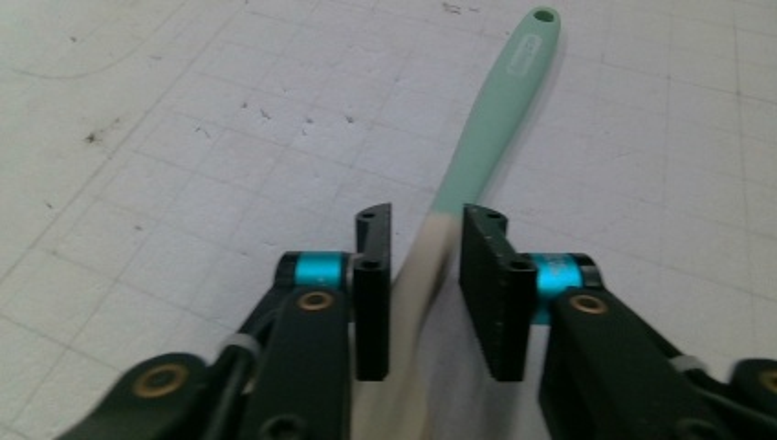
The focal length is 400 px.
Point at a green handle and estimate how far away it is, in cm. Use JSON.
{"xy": [514, 81], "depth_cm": 13.5}
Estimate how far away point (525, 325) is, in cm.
7.4
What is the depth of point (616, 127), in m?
0.137
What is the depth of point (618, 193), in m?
0.124
